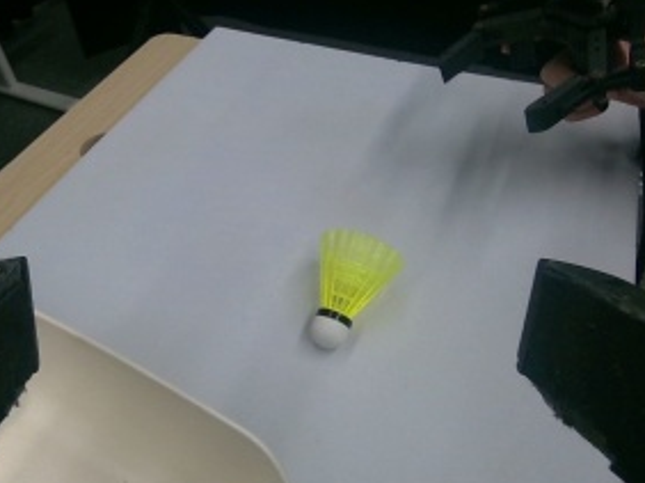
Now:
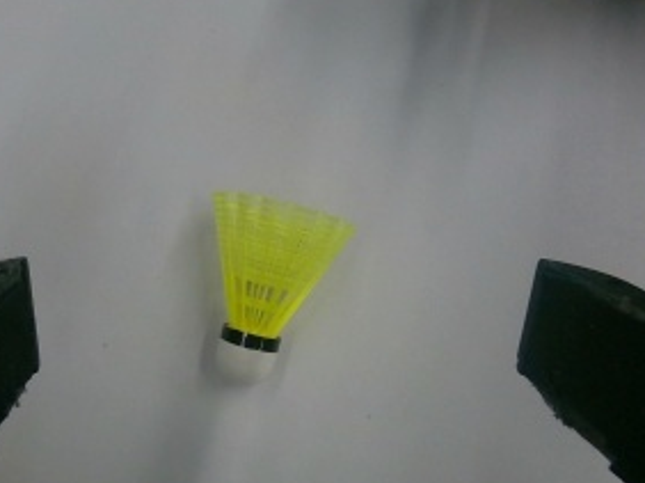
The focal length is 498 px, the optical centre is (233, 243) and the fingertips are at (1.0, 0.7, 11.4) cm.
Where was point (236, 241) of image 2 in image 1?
[331, 256]
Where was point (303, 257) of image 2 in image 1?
[370, 268]
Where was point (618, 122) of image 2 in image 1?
[601, 230]
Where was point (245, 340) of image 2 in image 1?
[331, 314]
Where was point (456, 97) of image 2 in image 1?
[485, 204]
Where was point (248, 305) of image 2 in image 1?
[334, 294]
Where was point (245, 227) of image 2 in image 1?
[337, 247]
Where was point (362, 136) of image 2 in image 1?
[420, 221]
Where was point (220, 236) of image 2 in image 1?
[322, 256]
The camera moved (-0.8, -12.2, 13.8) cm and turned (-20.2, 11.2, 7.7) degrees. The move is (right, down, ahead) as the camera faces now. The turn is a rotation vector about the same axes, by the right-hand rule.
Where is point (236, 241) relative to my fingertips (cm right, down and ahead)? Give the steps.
Same point in image 1: (331, 256)
Lens distortion: small
With the camera's turn undone = (331, 256) rotated by (20.2, -11.2, -7.7) degrees = (223, 68)
Disparity in y = 68 − 241 = -173 px
Pixels from centre = 68 − 243 = -175 px
Depth = (focal length × move down − pixels from centre × move ahead) ÷ disparity = (498 × (-12.2) − (-175) × 13.8) ÷ (-173) = (-6075.6 − (-2415)) ÷ (-173) = -3660.6 ÷ (-173) = 21.2 cm
Right of the camera = (x − centre x) × depth ÷ focal length = (236 − 233) × 21.2 ÷ 498 = 0.1 cm
Down from the camera = (y − centre y) × depth ÷ focal length = (241 − 243) × 21.2 ÷ 498 = -0.1 cm
From the fingertips = (right, down, depth) − fingertips = (0.1, -0.1, 21.2) − (1.0, 0.7, 11.4) = (-0.9, -0.8, 9.8) cm
If I closed now, would that point be between the fingertips? no
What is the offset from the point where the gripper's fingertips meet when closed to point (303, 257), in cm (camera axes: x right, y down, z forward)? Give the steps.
Same point in image 1: (370, 268)
Lens distortion: small
With the camera's turn undone = (370, 268) rotated by (20.2, -11.2, -7.7) degrees = (263, 77)
Disparity in y = 77 − 257 = -180 px
Pixels from centre = 77 − 243 = -166 px
Depth = (focal length × move down − pixels from centre × move ahead) ÷ disparity = (498 × (-12.2) − (-166) × 13.8) ÷ (-180) = (-6075.6 − (-2290.8)) ÷ (-180) = -3784.8 ÷ (-180) = 21.0 cm
Right of the camera = (x − centre x) × depth ÷ focal length = (303 − 233) × 21.0 ÷ 498 = 3.0 cm
Down from the camera = (y − centre y) × depth ÷ focal length = (257 − 243) × 21.0 ÷ 498 = 0.6 cm
From the fingertips = (right, down, depth) − fingertips = (3.0, 0.6, 21.0) − (1.0, 0.7, 11.4) = (2.0, -0.1, 9.6) cm
If I closed now, would that point be between the fingertips? no
